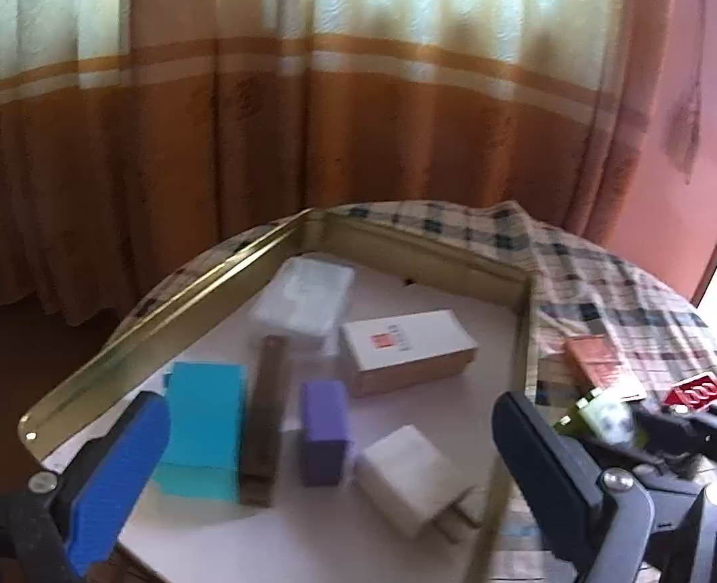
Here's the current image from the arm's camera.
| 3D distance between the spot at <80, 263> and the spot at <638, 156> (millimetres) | 1287 |
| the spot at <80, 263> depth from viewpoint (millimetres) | 908 |
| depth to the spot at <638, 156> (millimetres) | 576 |
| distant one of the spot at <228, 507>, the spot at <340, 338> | spot at <340, 338> |
